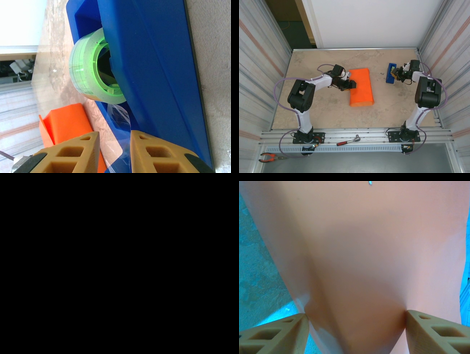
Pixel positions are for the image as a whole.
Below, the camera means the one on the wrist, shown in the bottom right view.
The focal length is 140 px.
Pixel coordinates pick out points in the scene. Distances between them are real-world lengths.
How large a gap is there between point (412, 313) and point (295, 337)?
0.068 m

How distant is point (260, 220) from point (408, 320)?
10.7 centimetres

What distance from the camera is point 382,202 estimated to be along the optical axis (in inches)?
4.11

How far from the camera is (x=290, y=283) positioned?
0.314 feet

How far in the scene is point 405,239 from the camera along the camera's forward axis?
119 mm

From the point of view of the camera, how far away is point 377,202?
102 millimetres

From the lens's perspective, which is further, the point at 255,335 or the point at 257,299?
the point at 257,299

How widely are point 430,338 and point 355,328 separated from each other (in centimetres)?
4.8

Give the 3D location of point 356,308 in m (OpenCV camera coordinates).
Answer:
(0.002, 0.028, 0.095)

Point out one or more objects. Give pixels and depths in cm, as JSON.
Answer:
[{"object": "paper", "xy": [365, 253], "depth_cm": 9.7}]

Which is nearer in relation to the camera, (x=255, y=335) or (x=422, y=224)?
(x=255, y=335)

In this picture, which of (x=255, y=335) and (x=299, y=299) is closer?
(x=255, y=335)

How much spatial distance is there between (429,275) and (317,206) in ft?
0.401

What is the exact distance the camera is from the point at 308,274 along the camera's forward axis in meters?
0.086

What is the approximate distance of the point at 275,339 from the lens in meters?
0.061

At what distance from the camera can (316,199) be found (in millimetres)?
82

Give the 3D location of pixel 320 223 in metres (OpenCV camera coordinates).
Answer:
(-0.020, -0.026, 0.083)

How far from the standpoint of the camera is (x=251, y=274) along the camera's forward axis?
86mm
